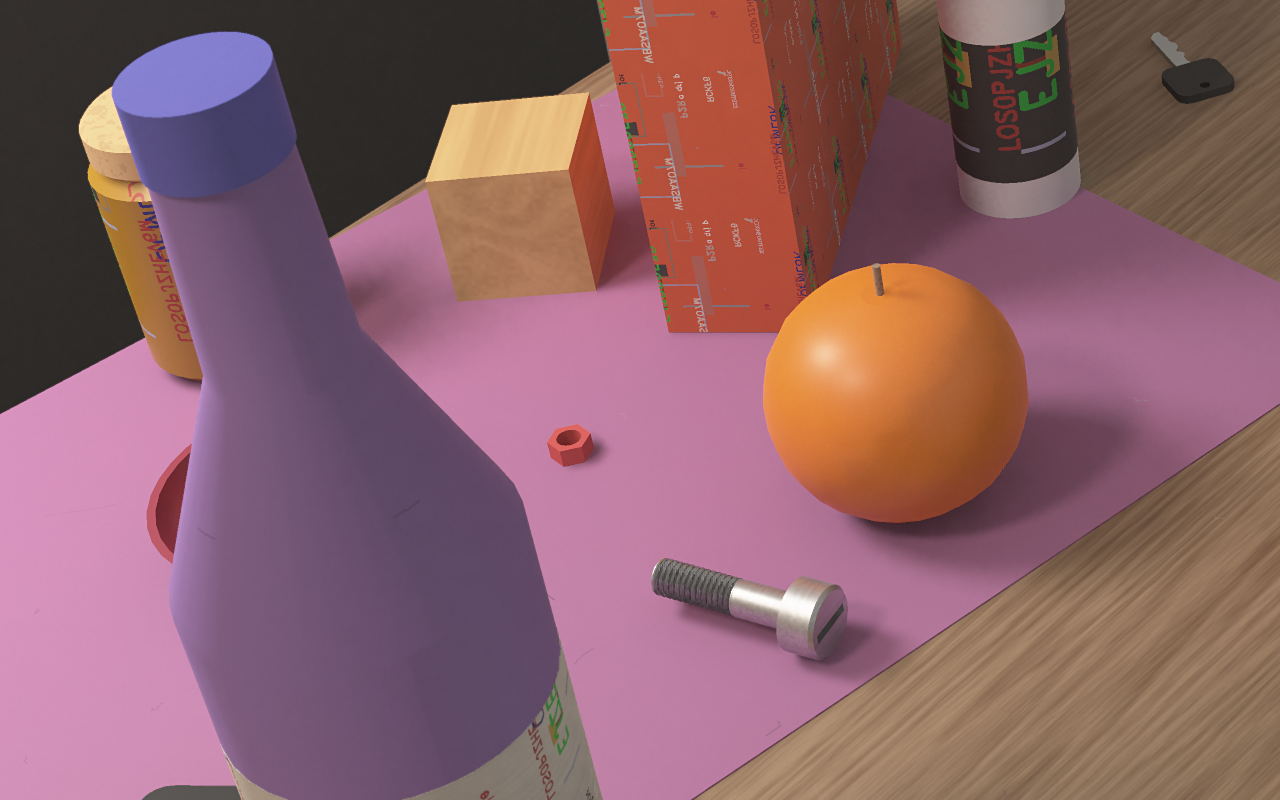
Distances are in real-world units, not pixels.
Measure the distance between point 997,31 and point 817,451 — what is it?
0.632 feet

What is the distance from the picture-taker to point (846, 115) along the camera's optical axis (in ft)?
3.07

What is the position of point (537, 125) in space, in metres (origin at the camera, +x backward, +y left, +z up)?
(-0.930, 0.037, 0.099)

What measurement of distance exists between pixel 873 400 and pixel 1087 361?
125 millimetres

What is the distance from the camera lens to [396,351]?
3.032 ft

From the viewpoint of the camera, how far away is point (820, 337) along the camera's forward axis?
76.4cm

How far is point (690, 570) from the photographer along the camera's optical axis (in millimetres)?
772

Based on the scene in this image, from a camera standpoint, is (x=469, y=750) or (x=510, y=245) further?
(x=510, y=245)

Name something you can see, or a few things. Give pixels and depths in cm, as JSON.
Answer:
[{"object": "bolt", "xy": [790, 612], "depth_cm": 74.4}, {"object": "key", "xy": [1191, 74], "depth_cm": 97.2}]

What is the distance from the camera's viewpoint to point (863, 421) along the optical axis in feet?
2.47

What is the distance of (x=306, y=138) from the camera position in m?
1.42

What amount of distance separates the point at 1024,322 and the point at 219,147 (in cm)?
45.9

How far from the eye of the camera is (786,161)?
0.85m

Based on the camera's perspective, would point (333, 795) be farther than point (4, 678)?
No

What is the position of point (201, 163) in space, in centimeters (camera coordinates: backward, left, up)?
(-46.1, 7.9, 4.2)

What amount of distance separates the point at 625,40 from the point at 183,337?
0.20 meters

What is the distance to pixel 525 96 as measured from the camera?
152.6 cm
